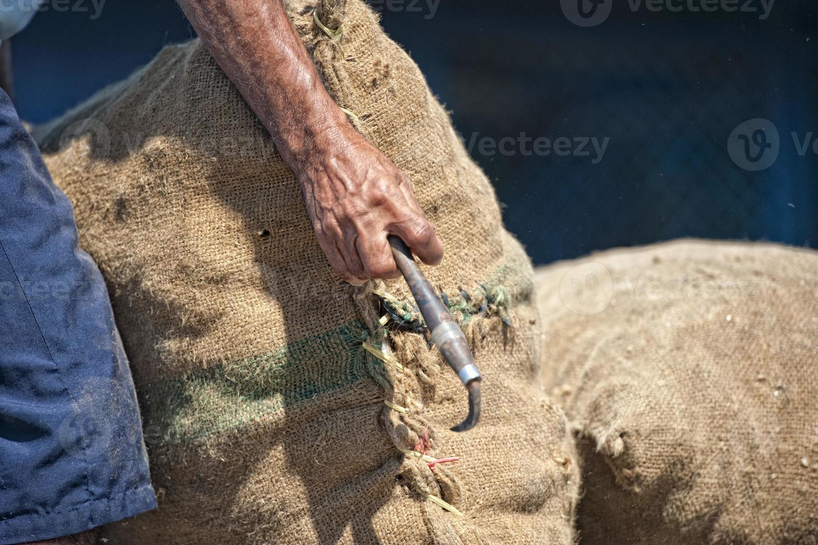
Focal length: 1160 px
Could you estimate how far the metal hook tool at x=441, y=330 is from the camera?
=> 94.9 cm.
